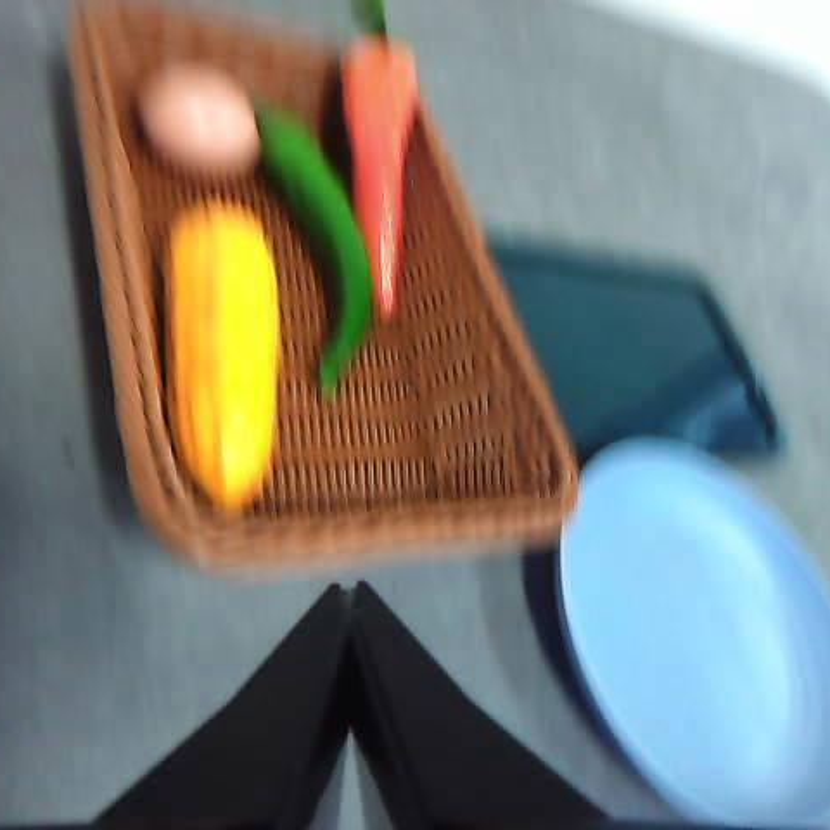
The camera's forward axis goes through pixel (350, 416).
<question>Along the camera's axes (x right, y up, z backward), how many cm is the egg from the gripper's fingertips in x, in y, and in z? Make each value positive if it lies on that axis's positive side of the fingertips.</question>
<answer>(-7.3, 17.3, -25.7)</answer>
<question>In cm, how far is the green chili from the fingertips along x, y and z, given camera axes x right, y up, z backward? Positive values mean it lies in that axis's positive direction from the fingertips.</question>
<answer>(-1.5, 11.7, -27.4)</answer>
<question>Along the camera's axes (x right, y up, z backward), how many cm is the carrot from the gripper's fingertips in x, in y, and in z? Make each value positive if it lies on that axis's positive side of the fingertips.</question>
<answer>(1.5, 17.1, -28.8)</answer>
